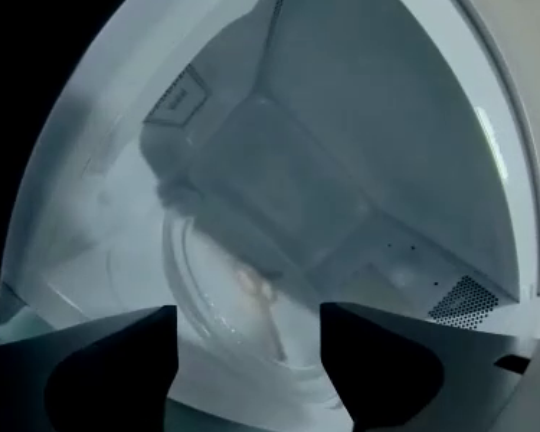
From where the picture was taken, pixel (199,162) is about 298 mm away.
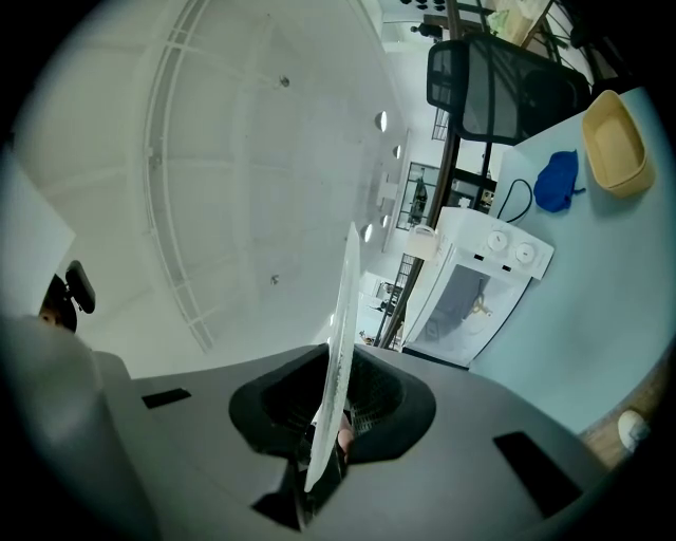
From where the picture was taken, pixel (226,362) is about 2169 mm away.
